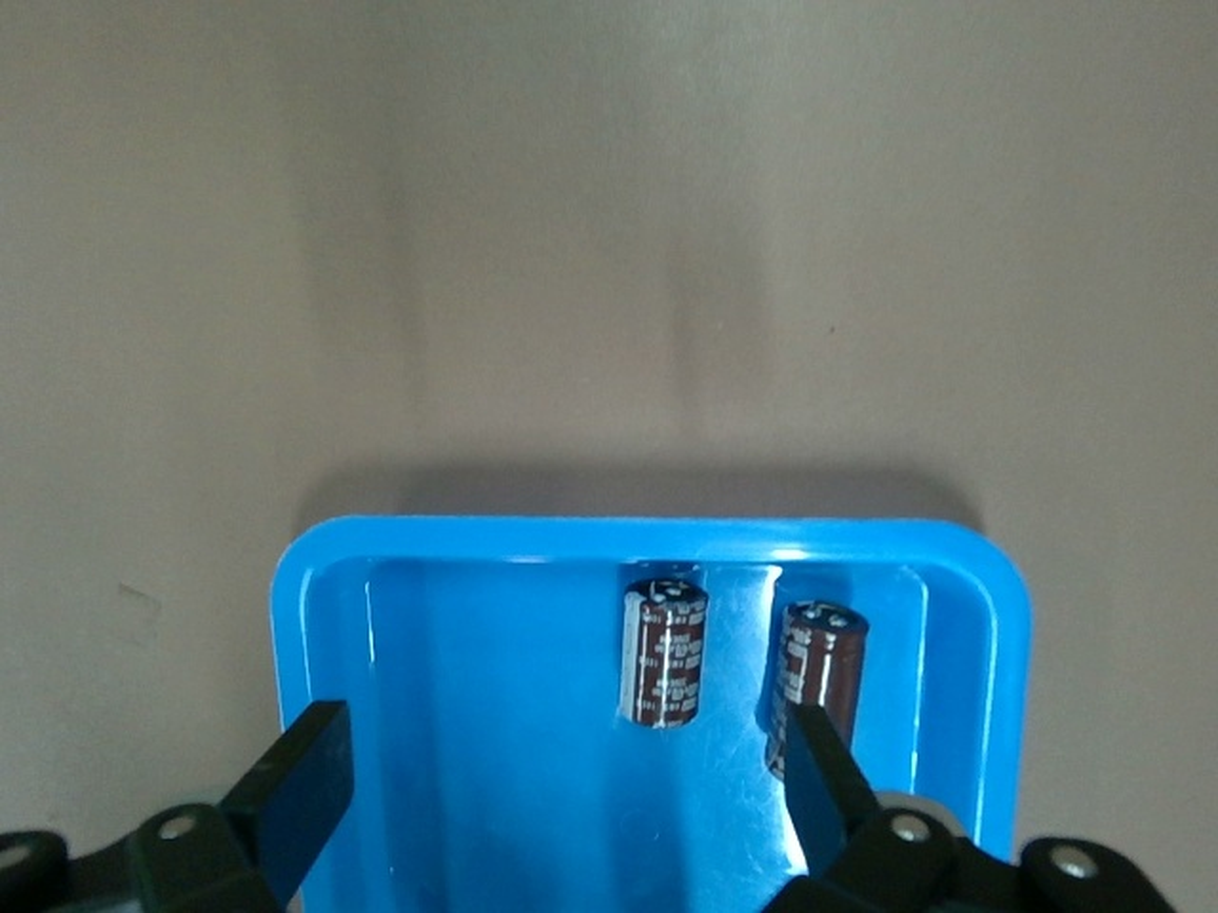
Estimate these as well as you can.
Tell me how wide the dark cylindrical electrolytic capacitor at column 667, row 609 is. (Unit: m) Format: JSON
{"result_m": 0.028}
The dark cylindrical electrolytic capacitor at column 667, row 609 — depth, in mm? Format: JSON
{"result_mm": 251}
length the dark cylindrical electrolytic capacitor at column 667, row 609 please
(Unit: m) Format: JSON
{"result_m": 0.052}
